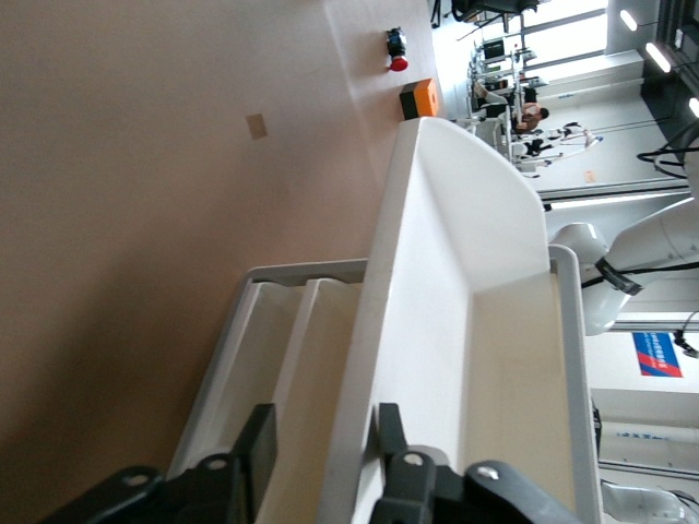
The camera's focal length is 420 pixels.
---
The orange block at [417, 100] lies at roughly 0.962 metres from the camera.
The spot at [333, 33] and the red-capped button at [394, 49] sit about 0.282 metres from each other.
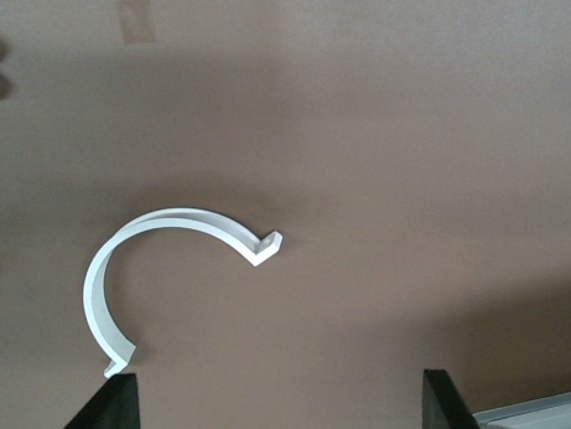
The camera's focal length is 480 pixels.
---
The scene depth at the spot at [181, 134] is 0.368 metres.
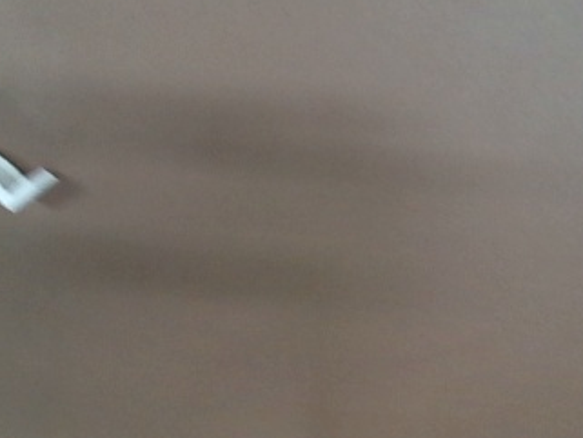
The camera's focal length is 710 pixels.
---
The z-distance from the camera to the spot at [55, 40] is 0.412 metres.
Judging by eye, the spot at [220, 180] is 0.421 metres from the camera.
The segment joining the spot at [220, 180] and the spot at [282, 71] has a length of 0.074 metres.
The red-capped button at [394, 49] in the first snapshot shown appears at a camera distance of 0.876 metres.
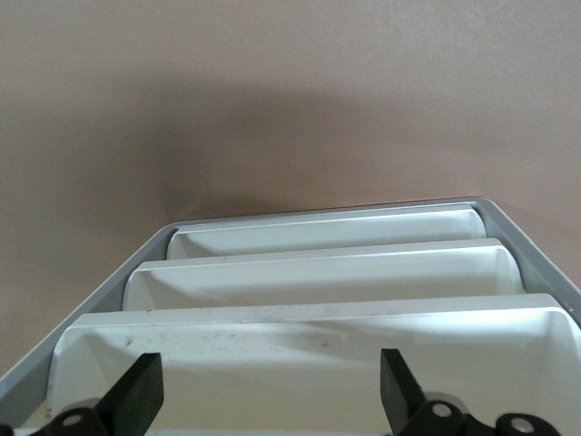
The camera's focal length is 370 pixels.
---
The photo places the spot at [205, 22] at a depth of 0.268 metres.
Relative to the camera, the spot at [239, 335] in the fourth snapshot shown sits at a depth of 0.186 metres.
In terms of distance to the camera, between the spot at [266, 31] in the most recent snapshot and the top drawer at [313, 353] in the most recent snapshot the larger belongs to the spot at [266, 31] in the most recent snapshot.
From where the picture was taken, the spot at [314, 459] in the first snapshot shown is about 0.305 metres away.
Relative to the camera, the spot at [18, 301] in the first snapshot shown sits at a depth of 0.232 metres.
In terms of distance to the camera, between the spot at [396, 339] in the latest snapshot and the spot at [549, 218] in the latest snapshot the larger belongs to the spot at [549, 218] in the latest snapshot.
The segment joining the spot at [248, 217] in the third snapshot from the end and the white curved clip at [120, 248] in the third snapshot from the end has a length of 0.110 metres.
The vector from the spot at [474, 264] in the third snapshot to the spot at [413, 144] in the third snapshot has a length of 0.081 metres.
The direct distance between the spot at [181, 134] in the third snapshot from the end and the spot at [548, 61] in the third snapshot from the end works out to 0.279 metres.
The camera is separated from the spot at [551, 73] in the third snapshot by 0.383 metres.
